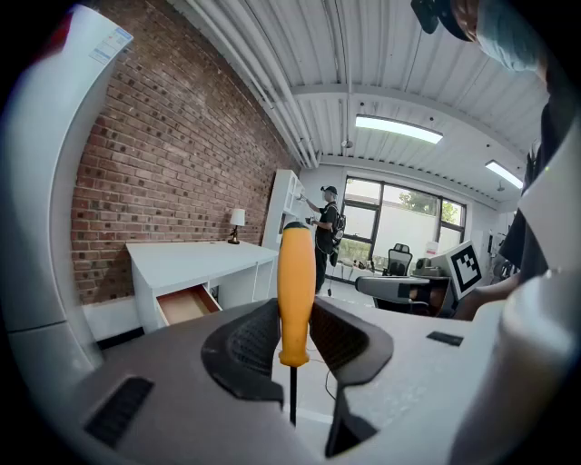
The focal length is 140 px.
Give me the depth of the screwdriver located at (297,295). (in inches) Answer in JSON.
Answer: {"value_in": 3.2}
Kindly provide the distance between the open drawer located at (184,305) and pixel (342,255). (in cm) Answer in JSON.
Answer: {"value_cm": 344.9}
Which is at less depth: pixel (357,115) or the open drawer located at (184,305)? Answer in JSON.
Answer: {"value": "open drawer located at (184,305)"}
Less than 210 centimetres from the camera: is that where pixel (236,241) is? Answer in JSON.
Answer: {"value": true}
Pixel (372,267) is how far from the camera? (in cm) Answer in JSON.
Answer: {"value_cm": 304.0}
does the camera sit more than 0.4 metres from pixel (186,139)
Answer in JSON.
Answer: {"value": true}
